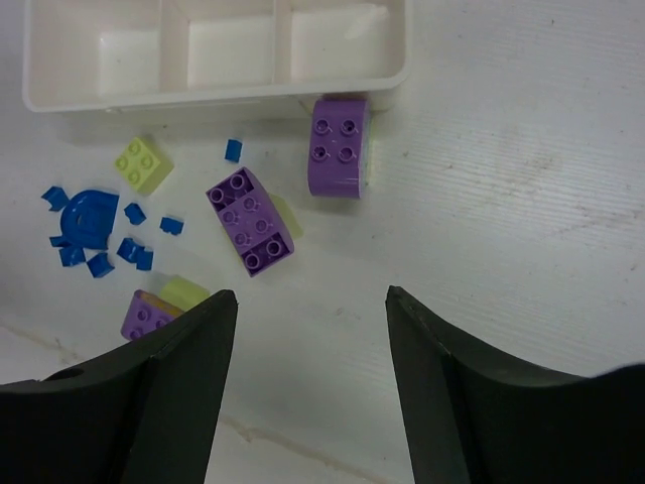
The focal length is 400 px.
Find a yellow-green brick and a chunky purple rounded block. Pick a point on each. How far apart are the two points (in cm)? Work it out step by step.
Yellow-green brick: pixel (144, 168), depth: about 30.7 cm
Chunky purple rounded block: pixel (249, 217), depth: about 24.9 cm
Gap in the image plane: about 10.1 cm
Depth gap = 30.7 - 24.9 = 5.8 cm
Total distance = sqrt(gap in the image plane^2 + depth gap^2) = sqrt(10.1^2 + 5.8^2) = 11.6 cm
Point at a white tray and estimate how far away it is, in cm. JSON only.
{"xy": [260, 57], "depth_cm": 30.4}
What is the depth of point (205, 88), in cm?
31.3
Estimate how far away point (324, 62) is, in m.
0.29
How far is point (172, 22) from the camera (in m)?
0.29
